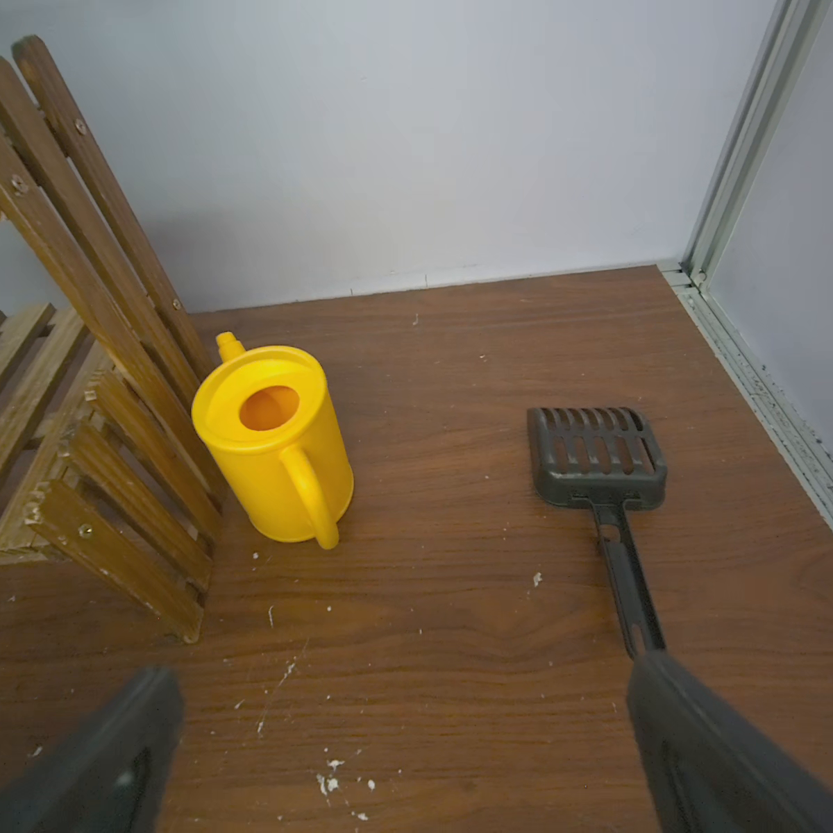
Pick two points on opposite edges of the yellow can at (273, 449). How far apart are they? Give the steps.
Real span: about 14.7 cm
Edges: (245, 349), (299, 541)
Span in pixels = sqrt((299 - 245)^2 + (541 - 349)^2) = 199 px
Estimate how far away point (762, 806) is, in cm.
6.1
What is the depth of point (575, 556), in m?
0.348
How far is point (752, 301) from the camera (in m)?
0.520
